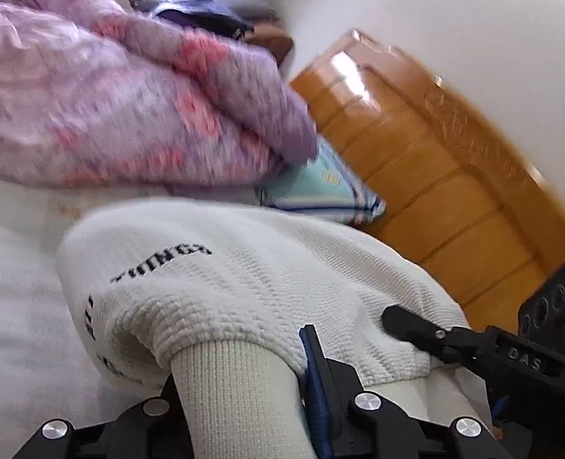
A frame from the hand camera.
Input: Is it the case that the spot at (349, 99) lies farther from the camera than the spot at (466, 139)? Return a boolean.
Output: True
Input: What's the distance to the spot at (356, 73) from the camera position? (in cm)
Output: 144 centimeters.
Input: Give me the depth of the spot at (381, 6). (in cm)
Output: 154 centimeters.
